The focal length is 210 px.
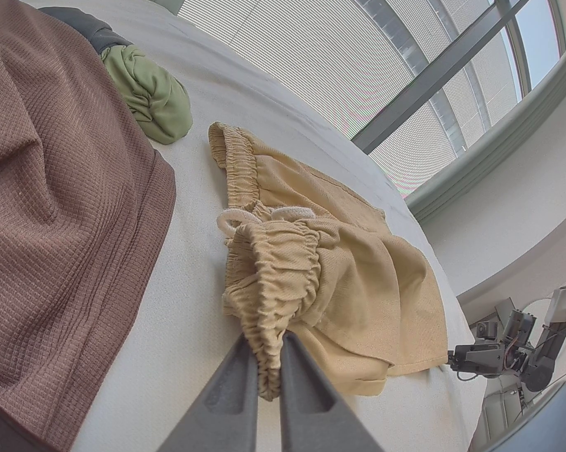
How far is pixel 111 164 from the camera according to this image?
0.337ft

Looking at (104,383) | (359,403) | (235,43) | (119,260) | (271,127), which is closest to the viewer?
(104,383)

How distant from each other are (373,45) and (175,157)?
140.0cm

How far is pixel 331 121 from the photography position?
1325 mm

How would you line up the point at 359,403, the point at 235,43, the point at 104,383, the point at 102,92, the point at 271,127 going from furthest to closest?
the point at 235,43 > the point at 271,127 > the point at 359,403 > the point at 102,92 > the point at 104,383

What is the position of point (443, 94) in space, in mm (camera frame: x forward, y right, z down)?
(1114, 1109, -869)

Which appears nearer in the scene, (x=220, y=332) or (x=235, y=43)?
(x=220, y=332)

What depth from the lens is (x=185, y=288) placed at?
12.7cm

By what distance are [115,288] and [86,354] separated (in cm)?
3.7

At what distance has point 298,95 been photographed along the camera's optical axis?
115.4cm

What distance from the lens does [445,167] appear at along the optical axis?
5.022 feet

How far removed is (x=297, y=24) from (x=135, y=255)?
4.245ft

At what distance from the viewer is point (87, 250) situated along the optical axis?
0.076 m

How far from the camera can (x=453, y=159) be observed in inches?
60.18

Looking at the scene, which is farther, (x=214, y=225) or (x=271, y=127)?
(x=271, y=127)

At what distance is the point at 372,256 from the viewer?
12.4 cm

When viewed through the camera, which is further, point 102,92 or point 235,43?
point 235,43

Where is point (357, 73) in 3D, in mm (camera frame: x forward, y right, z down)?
(1089, 464, -912)

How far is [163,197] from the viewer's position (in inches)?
5.56

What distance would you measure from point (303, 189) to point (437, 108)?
1628 millimetres

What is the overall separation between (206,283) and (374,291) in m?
0.114

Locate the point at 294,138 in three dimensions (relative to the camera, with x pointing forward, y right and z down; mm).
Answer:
(435, 27, -186)

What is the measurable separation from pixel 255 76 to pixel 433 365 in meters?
0.832
